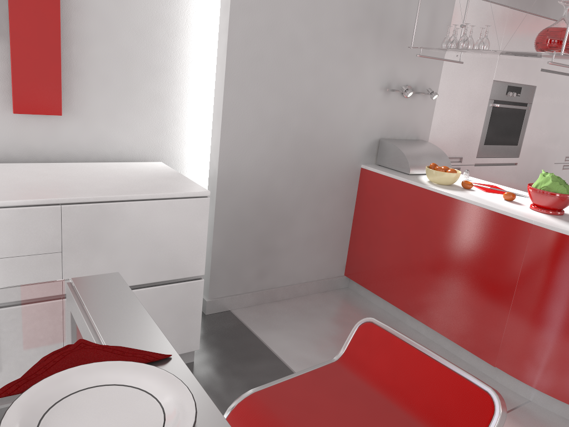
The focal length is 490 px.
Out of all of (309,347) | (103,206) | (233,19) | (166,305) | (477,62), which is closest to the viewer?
(103,206)

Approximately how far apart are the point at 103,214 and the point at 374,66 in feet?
6.32

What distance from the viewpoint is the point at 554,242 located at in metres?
2.23

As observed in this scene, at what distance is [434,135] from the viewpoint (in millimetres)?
3547

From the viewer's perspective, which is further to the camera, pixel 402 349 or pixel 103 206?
pixel 103 206

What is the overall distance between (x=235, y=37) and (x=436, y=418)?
2051 millimetres

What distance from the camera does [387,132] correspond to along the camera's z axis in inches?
129

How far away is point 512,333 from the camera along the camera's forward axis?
2422mm

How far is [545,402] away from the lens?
237 centimetres

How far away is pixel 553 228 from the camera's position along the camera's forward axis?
222cm

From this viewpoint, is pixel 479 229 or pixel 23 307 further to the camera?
pixel 479 229

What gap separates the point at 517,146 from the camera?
13.7 feet

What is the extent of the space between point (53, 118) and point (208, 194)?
875mm

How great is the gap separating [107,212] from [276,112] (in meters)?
1.20

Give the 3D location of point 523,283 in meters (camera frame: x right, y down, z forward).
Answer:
(1.14, 0.34, 2.36)

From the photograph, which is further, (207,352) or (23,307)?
(207,352)

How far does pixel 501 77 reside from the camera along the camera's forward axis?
3.77 metres

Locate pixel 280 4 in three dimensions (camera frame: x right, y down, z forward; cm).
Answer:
(-2, -110, 258)

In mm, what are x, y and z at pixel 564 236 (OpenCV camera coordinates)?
(1244, 100, 2191)

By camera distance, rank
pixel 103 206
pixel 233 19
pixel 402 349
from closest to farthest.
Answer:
pixel 402 349, pixel 103 206, pixel 233 19

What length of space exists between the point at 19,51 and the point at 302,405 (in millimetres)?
1949

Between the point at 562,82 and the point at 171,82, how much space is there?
344cm

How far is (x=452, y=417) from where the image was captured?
3.34 feet
